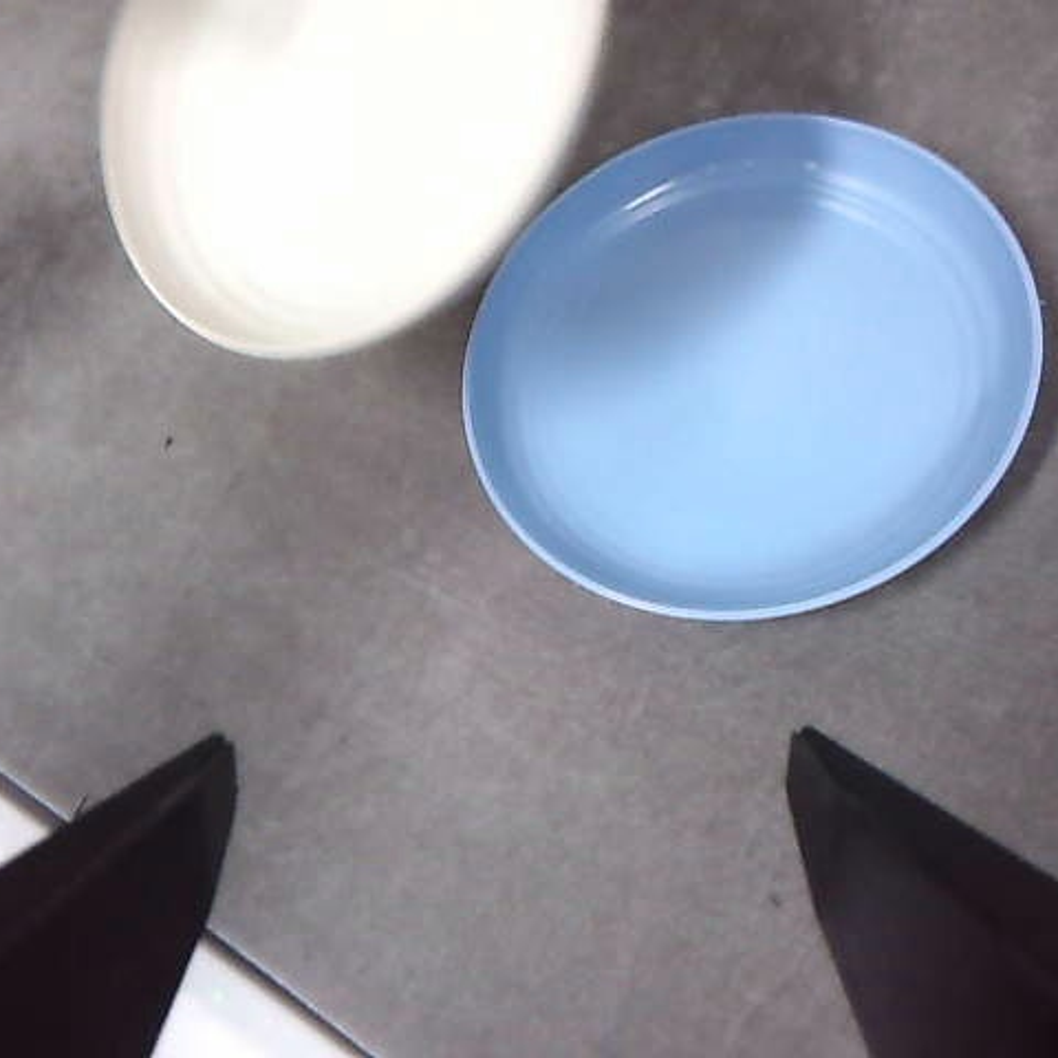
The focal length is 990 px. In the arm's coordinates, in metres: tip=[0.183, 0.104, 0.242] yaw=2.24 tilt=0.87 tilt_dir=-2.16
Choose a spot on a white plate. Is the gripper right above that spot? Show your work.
White plate: at (342, 166)
Where the gripper would land: (748, 908)
Gap right in the picture ≈ -0.108 m
Gap up in the picture ≈ 0.241 m
Picture right, in the arm's axes = (cos(yaw), sin(yaw)) = (cos(2.24), sin(2.24)) = (-0.620, 0.784)
Picture up, in the arm's axes = (-sin(yaw), cos(yaw)) = (-0.784, -0.620)
Move = gap right · picture right + gap up · picture up = -0.108 · (-0.620, 0.784) + 0.241 · (-0.784, -0.620) = (-0.122, -0.234) m
New position = tip + move = (0.183, 0.104) + (-0.122, -0.234) = (0.061, -0.130) m
Length of the move = √((-0.122)² + (-0.234)²) = 0.264 m
Lined up (within 0.02 m)? 0.264 ≥ 0.02, so no
